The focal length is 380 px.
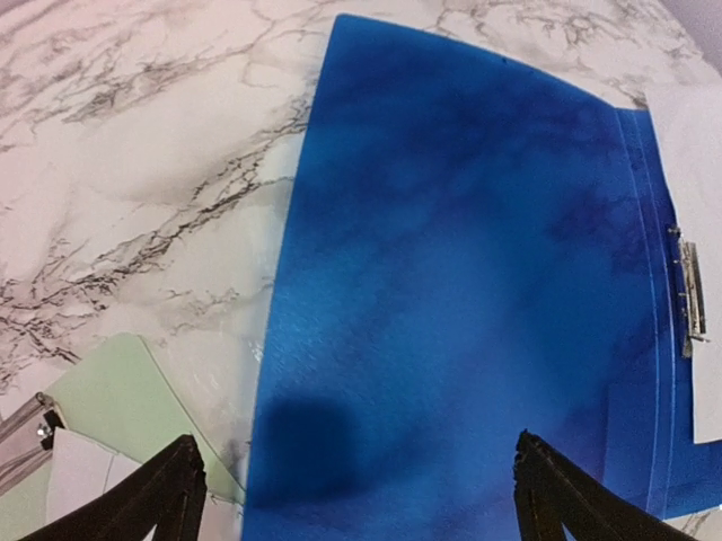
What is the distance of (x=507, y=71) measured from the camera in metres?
0.24

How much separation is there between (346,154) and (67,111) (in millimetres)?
190

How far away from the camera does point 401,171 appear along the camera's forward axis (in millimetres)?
203

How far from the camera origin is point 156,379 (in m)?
0.15

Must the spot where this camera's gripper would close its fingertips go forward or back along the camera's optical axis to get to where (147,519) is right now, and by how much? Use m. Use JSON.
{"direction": "back", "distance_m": 0.031}

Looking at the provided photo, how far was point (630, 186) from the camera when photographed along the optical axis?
231 millimetres

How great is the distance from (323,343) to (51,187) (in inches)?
7.18

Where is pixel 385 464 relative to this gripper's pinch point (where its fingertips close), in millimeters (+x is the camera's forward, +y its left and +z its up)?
(64, -12, -37)

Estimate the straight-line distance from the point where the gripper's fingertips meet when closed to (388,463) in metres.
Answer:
0.07

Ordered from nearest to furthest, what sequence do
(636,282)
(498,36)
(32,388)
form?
1. (32,388)
2. (636,282)
3. (498,36)

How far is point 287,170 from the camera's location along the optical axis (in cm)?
19.4

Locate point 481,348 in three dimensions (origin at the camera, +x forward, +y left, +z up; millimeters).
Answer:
(179, -60, -41)

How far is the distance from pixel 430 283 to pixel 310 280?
5.8 cm

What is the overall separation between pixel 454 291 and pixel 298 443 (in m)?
0.10

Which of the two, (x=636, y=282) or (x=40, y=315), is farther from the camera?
(x=636, y=282)

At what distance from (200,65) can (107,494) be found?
0.776ft

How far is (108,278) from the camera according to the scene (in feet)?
0.54

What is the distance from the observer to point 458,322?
182 mm

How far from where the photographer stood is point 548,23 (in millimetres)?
282

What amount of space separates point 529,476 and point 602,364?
5.53 inches

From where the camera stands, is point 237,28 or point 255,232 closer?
point 255,232

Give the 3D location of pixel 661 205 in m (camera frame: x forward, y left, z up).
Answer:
(0.232, -0.236, 0.046)

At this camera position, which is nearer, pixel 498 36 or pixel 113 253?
pixel 113 253

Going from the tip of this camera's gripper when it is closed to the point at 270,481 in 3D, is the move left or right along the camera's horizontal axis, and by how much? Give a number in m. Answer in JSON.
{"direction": "left", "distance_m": 0.039}

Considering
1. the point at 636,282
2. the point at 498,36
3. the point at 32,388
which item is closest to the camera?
the point at 32,388

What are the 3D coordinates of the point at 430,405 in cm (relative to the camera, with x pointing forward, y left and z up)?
(16.7, -3.3, -6.5)

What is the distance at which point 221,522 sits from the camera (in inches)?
5.27
